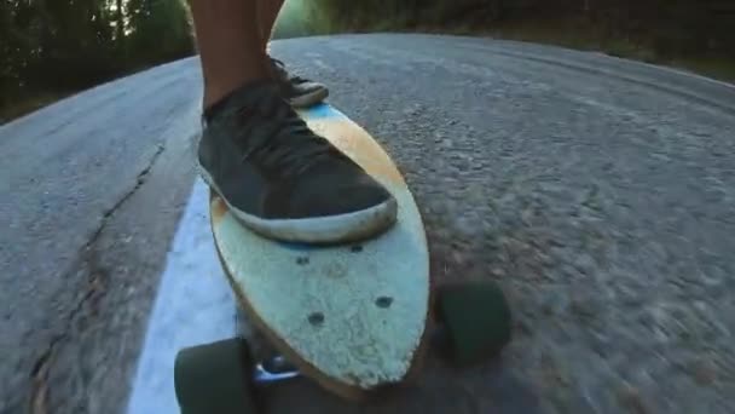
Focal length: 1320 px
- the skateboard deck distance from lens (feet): 4.4
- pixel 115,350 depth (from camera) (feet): 4.9
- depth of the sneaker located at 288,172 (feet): 4.8
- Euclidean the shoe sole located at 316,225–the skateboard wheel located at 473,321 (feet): 0.7
